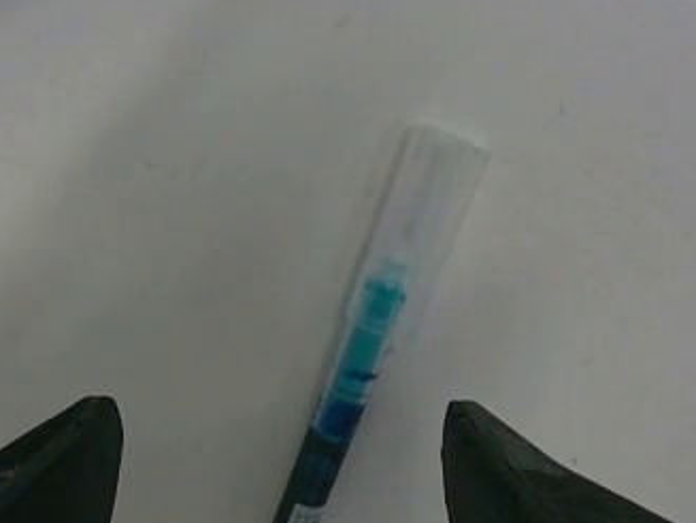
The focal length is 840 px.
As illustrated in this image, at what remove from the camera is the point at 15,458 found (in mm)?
110

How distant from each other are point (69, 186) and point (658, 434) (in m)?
0.13

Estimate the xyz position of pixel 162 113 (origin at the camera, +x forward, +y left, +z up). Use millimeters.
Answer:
(168, 37, 29)

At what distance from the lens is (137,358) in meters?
0.18

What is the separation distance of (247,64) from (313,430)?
77 millimetres

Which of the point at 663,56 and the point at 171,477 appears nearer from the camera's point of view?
the point at 663,56

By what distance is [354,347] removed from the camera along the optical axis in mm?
173

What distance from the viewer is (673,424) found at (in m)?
0.17

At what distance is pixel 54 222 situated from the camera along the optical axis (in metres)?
0.18

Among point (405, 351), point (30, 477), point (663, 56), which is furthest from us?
point (405, 351)

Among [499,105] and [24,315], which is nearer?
[499,105]

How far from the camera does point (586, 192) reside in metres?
0.16

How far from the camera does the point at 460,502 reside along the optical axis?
0.438 ft

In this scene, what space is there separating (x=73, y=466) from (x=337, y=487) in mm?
78

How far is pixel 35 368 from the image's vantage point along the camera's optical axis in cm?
18.7

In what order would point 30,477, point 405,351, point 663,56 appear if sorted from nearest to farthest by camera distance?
point 30,477 < point 663,56 < point 405,351

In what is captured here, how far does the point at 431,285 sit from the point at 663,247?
45mm

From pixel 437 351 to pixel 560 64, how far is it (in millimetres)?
61

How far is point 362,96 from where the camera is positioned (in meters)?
0.16

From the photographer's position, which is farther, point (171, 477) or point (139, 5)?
point (171, 477)

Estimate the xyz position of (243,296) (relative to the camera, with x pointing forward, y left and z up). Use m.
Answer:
(0.176, 0.022, -0.008)

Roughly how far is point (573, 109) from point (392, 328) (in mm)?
55

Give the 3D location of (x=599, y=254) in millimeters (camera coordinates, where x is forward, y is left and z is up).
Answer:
(165, -49, 1)
